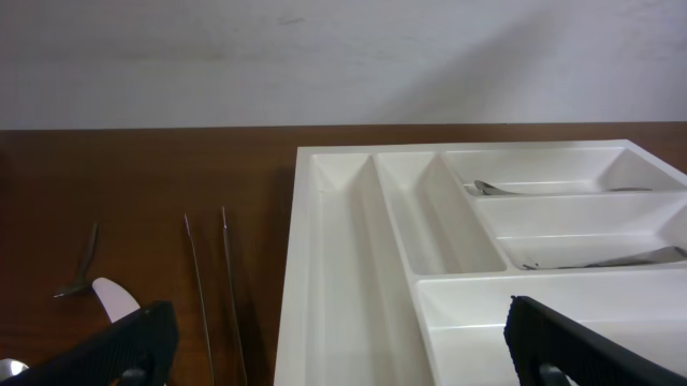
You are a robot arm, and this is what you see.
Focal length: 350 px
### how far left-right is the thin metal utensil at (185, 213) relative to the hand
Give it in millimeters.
That's 183 mm left.

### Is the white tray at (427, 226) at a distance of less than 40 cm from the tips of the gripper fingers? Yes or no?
yes

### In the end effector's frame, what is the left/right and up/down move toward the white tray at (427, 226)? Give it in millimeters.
Move 89 mm right and 125 mm down.

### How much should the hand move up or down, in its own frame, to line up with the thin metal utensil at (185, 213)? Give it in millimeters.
You'd move 124 mm down.

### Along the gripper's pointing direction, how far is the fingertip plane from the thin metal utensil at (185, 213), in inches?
Close to 10.9 in.

